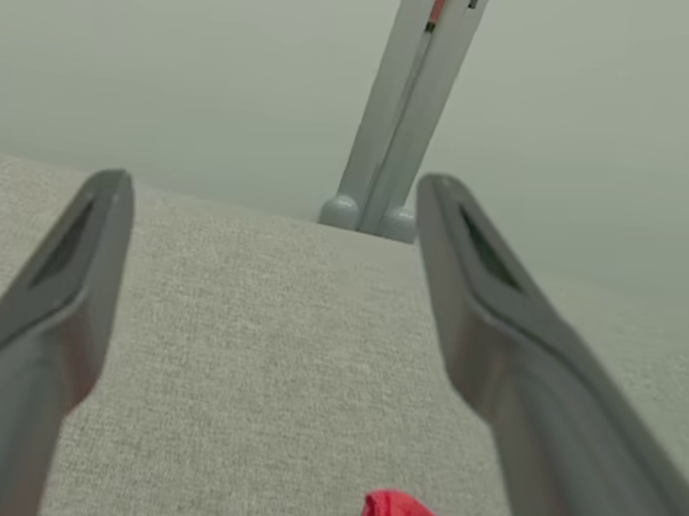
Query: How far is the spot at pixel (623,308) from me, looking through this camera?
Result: 474 mm
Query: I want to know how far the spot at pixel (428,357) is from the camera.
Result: 350 mm
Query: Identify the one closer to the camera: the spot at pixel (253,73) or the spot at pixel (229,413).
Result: the spot at pixel (229,413)
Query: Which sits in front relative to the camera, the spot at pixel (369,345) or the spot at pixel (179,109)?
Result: the spot at pixel (369,345)
